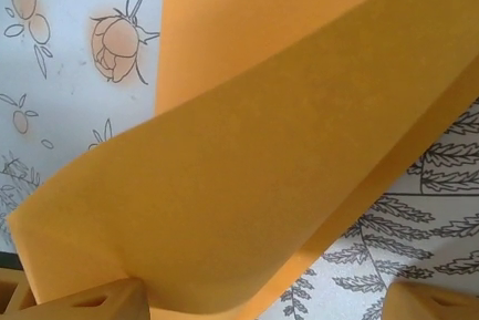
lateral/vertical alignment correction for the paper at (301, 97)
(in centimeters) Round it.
To aim the arm at the paper at (301, 97), jog it 1 cm to the right and 5 cm up.
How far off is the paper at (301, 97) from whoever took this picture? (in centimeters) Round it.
The camera is separated from the paper at (301, 97) by 8 cm.
